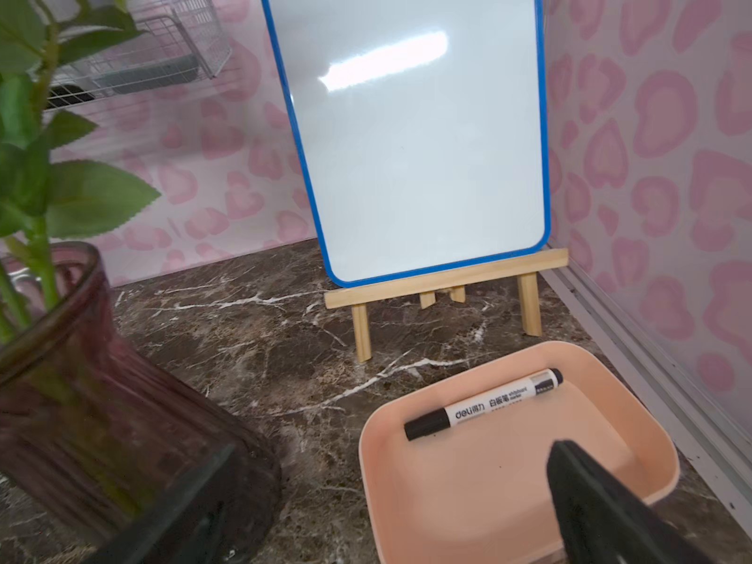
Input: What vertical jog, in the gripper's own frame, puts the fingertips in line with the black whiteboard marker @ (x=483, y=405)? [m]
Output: down: 0.120 m
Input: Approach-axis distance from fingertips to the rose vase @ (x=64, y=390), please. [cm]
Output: ~3.2 cm
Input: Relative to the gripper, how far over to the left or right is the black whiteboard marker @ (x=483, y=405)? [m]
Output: right: 0.079 m
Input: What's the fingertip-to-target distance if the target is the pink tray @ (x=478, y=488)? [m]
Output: ~0.182 m
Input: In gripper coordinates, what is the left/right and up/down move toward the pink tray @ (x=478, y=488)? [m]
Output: right: 0.066 m and down: 0.147 m
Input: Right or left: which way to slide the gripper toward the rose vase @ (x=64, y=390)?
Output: left
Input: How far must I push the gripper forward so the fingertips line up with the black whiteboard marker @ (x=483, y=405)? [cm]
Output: ~13.6 cm
